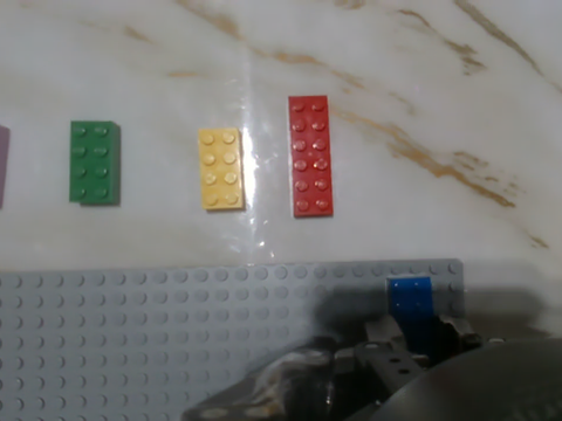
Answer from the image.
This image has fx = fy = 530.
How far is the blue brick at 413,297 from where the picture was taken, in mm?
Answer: Estimated at 194mm.
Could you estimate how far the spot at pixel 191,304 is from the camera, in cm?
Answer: Close to 21.5cm.
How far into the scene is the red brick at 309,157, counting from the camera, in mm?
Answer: 215mm, roughly.
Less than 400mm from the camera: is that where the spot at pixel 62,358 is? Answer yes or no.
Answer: yes
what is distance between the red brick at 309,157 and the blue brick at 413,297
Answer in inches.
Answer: I get 2.7in.
